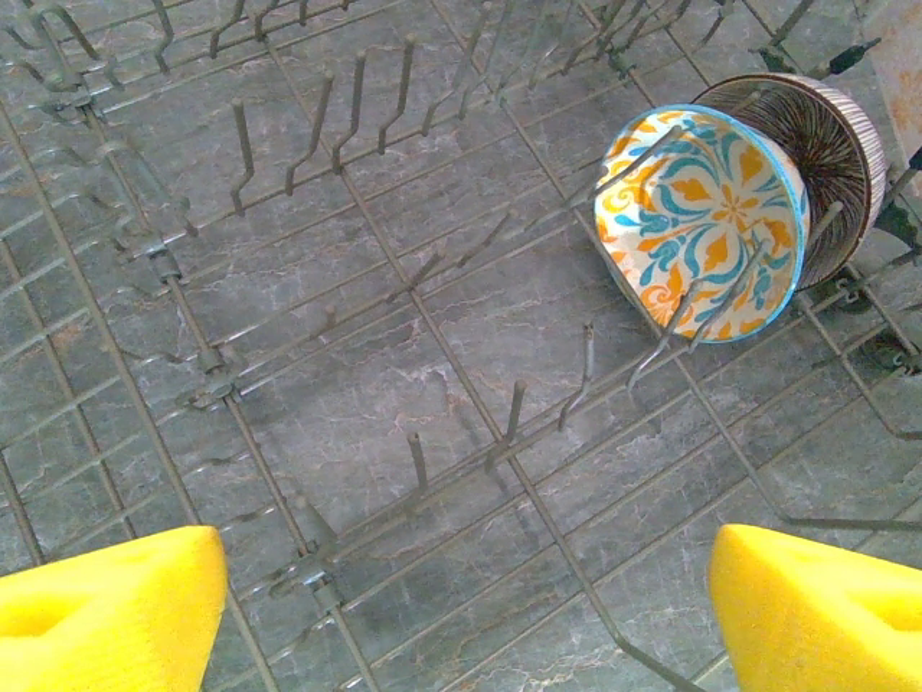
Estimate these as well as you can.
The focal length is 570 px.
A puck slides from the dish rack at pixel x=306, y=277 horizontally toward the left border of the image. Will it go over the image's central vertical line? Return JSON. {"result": "no"}
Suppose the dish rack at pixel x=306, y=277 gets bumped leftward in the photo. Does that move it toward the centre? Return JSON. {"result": "no"}
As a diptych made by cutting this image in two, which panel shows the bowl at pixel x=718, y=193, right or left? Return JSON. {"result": "right"}
